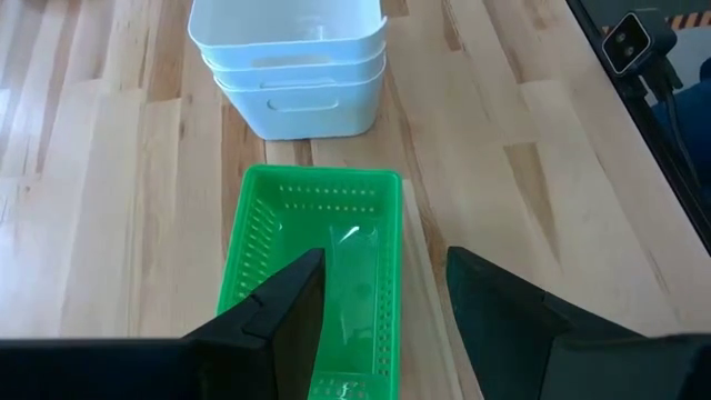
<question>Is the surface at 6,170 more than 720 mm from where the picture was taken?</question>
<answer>No.</answer>
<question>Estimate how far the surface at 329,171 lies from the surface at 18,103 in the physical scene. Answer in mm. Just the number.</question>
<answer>371</answer>
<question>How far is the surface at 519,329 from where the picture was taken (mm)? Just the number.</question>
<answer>68</answer>
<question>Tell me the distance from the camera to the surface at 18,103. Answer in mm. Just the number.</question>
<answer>380</answer>
